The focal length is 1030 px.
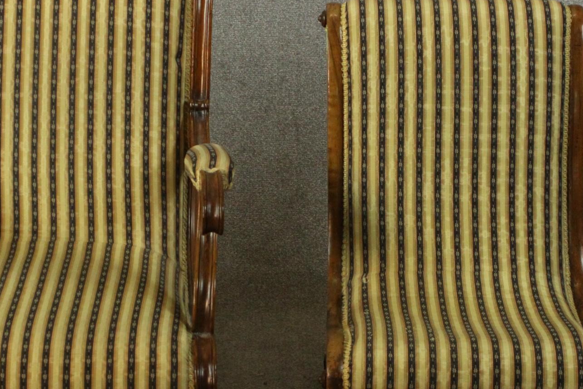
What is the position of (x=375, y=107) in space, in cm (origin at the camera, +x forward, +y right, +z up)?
(222, 18, 18)

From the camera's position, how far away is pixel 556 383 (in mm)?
1908

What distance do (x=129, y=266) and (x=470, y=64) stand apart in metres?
0.84

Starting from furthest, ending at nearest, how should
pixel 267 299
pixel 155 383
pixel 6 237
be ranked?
1. pixel 267 299
2. pixel 6 237
3. pixel 155 383

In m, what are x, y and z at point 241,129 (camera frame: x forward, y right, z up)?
(2.95, -0.14, 0.19)

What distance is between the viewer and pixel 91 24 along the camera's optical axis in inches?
85.0

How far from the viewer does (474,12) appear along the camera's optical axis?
224 centimetres

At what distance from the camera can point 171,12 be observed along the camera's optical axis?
2.17m

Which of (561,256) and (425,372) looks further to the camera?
(561,256)

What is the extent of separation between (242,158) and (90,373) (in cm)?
130

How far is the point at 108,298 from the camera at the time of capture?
6.25ft

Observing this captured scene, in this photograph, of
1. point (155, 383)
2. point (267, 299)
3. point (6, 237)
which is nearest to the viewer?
point (155, 383)

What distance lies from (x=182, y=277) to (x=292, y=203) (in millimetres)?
944

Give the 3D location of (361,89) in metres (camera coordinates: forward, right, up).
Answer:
(2.22, 0.15, 0.22)

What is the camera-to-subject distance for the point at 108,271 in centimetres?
202

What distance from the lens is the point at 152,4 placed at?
7.10 feet

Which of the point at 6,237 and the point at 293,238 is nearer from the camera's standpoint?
the point at 6,237

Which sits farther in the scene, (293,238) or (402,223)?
(293,238)

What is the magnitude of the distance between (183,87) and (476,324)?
0.78m

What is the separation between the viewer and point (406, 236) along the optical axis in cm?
224

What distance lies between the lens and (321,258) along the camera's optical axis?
306 centimetres

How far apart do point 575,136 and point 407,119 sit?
366 millimetres

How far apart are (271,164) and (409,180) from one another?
2.64 feet
